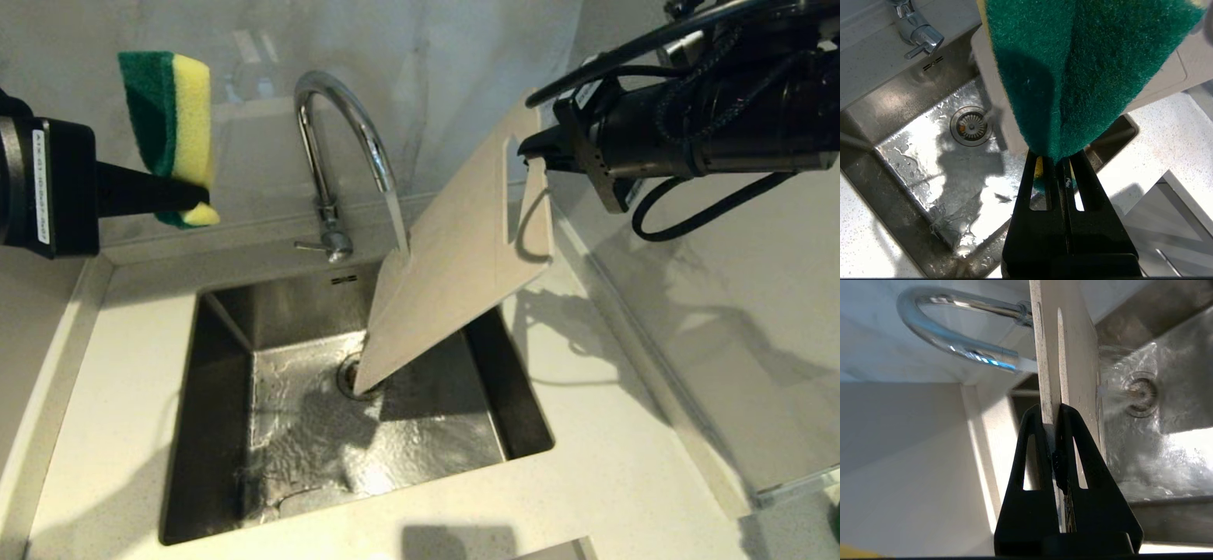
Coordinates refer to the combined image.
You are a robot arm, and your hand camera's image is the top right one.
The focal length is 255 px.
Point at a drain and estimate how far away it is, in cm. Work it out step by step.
Location: (970, 126)
Opposite edges: (961, 107), (977, 145)
Size in the image = sqrt((977 - 961)**2 + (145 - 107)**2) = 41 px
Actual size ~ 12.0 cm
Depth = focal length * actual size / size in the image = 255 * 12.0 / 41 = 74.6 cm
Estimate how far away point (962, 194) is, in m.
0.683
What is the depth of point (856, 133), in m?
0.551
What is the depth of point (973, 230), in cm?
66.5
